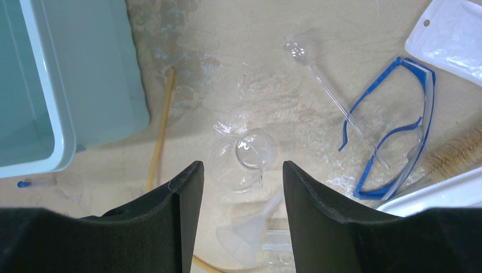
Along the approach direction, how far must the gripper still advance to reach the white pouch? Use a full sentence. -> The forward distance from the fingertips along the approach axis to the white pouch is 13.4 cm.
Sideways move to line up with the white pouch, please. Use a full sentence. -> Compared with the fingertips, the white pouch sits off to the side by 18.9 cm right.
